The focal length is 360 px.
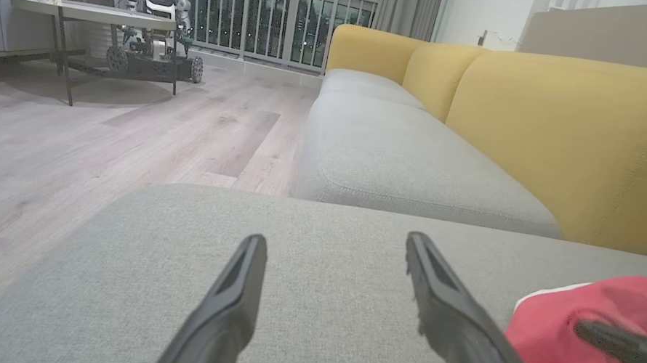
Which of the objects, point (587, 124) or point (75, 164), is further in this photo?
point (75, 164)

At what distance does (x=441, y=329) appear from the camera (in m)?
0.076

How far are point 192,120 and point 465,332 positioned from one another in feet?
6.274

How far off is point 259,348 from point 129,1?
2.696 metres

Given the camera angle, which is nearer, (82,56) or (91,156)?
(91,156)

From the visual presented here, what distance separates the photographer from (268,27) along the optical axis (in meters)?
3.327

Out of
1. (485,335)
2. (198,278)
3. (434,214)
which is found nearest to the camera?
(485,335)

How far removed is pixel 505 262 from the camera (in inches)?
16.69

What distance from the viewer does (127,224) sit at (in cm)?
37.5

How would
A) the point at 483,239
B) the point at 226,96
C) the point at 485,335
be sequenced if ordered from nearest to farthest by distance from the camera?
the point at 485,335, the point at 483,239, the point at 226,96

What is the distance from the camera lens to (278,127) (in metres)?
2.008

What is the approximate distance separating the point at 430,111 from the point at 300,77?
1.841 metres

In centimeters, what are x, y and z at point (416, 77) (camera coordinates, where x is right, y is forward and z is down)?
(56.9, 217.0, -63.8)

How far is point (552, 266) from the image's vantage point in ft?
1.435

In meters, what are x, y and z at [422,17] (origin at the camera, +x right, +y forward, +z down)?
(0.851, 3.066, -1.421)

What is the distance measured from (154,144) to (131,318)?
4.411 feet

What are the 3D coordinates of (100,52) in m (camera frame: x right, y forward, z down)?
(-1.641, 2.620, -0.951)

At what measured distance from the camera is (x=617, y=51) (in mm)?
1064

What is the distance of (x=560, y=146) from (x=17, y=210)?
136.3cm

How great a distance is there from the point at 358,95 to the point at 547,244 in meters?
1.059

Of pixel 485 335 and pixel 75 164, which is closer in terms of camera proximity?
pixel 485 335

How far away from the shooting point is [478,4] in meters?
2.168

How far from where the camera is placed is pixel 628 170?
2.083 feet
